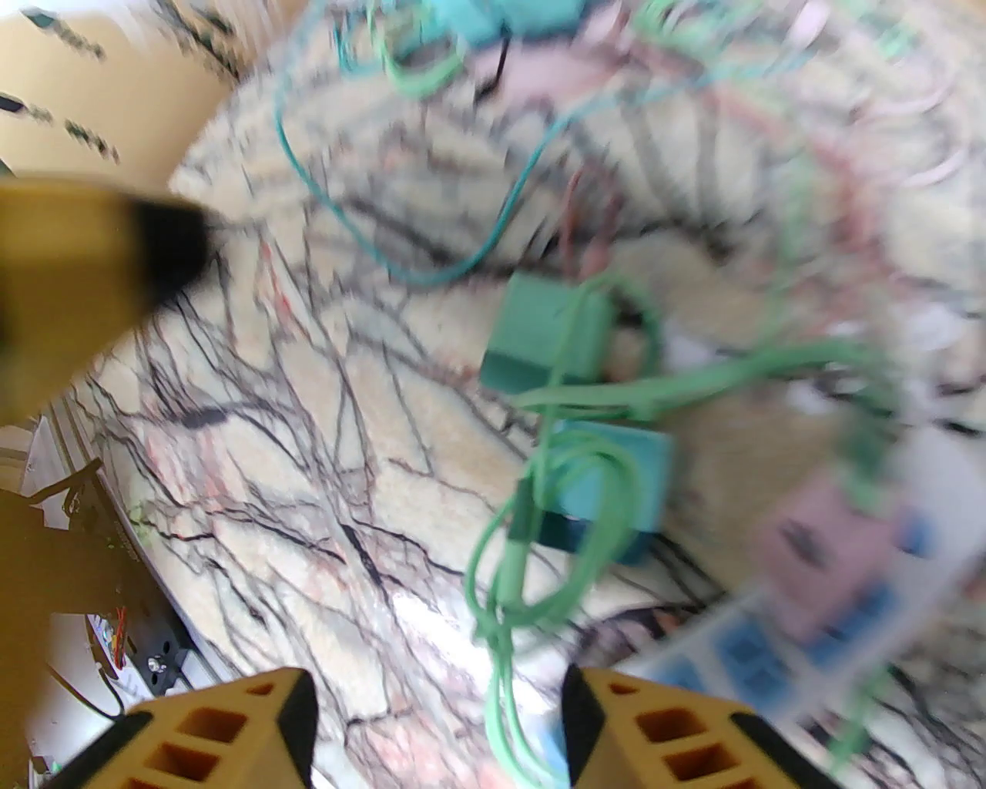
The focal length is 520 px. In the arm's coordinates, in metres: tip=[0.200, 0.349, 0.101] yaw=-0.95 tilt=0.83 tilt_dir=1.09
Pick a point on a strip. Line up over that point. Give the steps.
Strip: pixel (777, 639)
Where the gripper would land: (575, 589)
Error right in the image ≈ 0.073 m
Error up in the image ≈ -0.017 m
Image right, in the arm's axes = (cos(yaw), sin(yaw)) = (cos(-0.95), sin(-0.95)) = (0.582, -0.813)
Image up, in the arm's axes = (-sin(yaw), cos(yaw)) = (0.813, 0.582)
Move = error right × image right + error up × image up = 0.073 × (0.582, -0.813) + (-0.017) × (0.813, 0.582) = (0.029, -0.069) m
Goal = tip + move = (0.200, 0.349) + (0.029, -0.069) = (0.229, 0.280) m
Length of the move = √(0.029² + (-0.069)²) = 0.075 m
Lined up before moving (within 0.02 m)? 0.075 ≥ 0.02, so no
